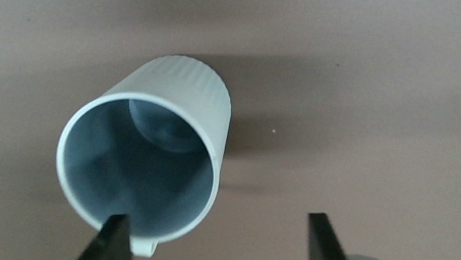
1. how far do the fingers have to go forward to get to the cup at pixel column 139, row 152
Approximately 116 mm
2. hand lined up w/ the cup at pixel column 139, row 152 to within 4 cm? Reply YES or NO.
NO
